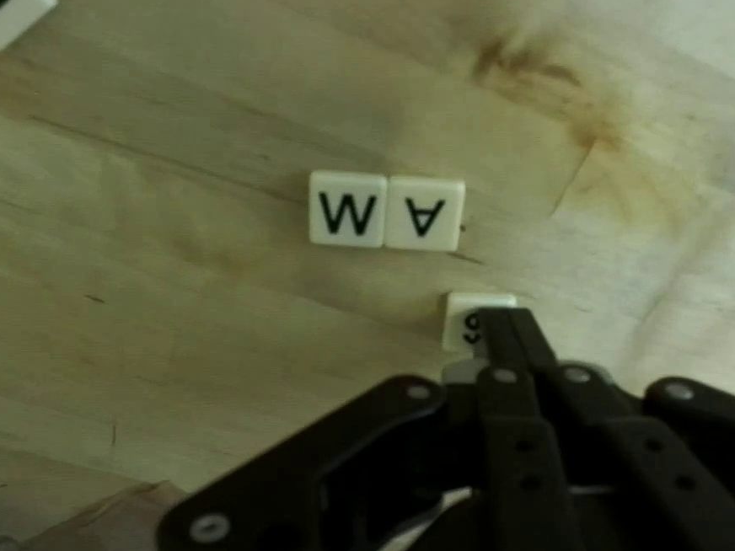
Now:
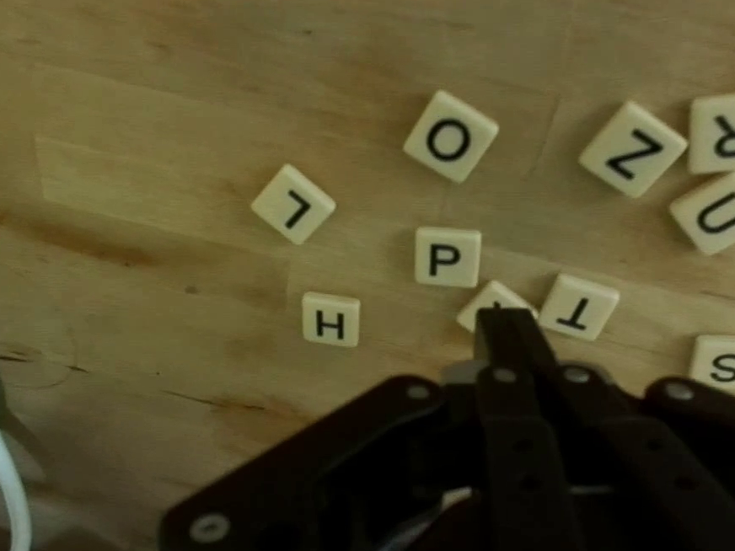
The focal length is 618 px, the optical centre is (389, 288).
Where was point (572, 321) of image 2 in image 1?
out of view
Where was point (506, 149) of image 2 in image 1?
out of view
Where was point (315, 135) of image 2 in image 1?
out of view
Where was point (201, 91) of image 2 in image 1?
out of view
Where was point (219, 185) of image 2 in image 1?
out of view
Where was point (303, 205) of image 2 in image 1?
out of view
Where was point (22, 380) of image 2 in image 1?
out of view
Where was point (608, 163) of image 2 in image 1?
out of view
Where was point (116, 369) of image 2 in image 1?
out of view
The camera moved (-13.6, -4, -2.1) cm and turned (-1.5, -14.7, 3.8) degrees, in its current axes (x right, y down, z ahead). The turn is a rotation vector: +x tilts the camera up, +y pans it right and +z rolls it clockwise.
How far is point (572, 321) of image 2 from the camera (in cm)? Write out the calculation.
Match in image 1: out of view, so can't triangulate
Depth by eye ≈ 18.7 cm
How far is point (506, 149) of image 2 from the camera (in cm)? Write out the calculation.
Match in image 1: out of view, so can't triangulate
Depth by eye ≈ 16.3 cm
